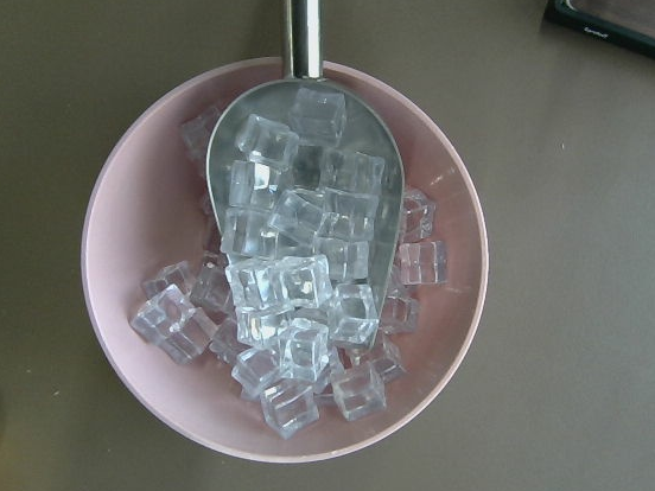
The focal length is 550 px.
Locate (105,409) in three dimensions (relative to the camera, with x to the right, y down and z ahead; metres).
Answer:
(-0.151, 0.112, 0.375)

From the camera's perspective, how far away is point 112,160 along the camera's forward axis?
269 millimetres

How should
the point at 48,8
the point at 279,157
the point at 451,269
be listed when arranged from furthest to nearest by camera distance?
the point at 48,8, the point at 451,269, the point at 279,157

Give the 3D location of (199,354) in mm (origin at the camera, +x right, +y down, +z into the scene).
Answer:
(-73, 62, 315)

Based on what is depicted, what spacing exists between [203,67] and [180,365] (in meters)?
0.192

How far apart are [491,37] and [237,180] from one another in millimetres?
202

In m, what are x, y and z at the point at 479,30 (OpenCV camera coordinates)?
(0.100, -0.142, 0.360)

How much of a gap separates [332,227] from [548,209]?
17.0cm

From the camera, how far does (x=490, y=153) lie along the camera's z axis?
364 millimetres

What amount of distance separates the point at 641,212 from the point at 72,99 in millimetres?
385

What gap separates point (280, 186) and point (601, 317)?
240mm

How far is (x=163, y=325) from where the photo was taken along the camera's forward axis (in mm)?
304

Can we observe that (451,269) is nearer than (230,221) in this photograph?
No

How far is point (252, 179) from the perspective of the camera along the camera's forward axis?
280mm

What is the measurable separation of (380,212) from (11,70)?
0.268 meters

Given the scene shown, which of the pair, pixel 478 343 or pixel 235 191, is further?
pixel 478 343

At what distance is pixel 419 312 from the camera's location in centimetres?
32.6

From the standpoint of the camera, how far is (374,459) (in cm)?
37.5

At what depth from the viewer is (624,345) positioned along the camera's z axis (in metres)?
0.370

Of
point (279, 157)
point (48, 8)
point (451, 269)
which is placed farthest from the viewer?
point (48, 8)

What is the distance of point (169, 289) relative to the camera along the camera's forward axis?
304 mm

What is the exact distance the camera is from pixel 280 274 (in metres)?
0.275

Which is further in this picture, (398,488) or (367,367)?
(398,488)
